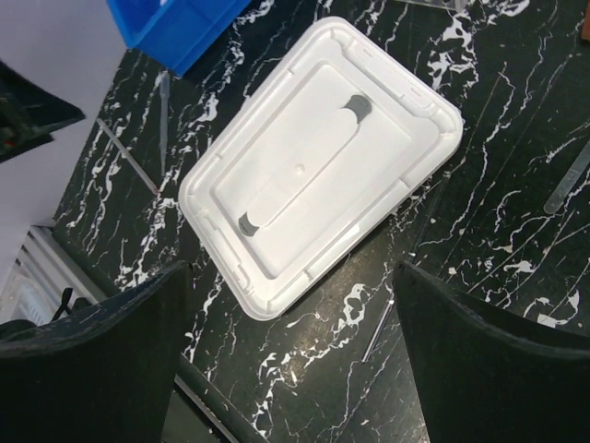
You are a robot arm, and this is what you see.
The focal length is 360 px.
For someone facing the lens head-on, which arm, right or left, could reach the blue bin seen at (175, 31) without crossing their body?
Answer: right
If I nudge the white plastic lid horizontally to decrease its separation from the gripper, does it move left or right?
Answer: left
